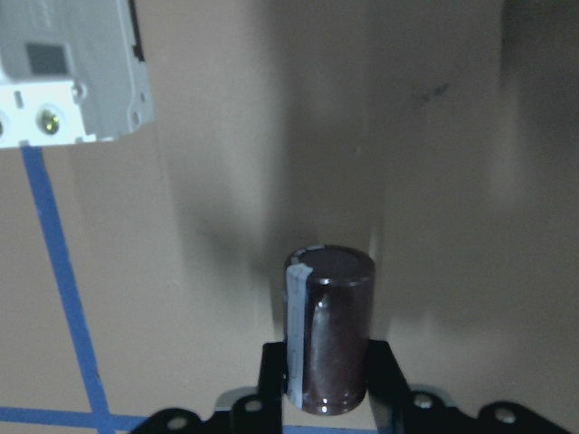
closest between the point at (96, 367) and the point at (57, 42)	The point at (57, 42).
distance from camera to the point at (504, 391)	17 cm.
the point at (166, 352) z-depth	19 cm.
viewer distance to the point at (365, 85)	14 cm.
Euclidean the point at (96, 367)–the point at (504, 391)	18 cm.
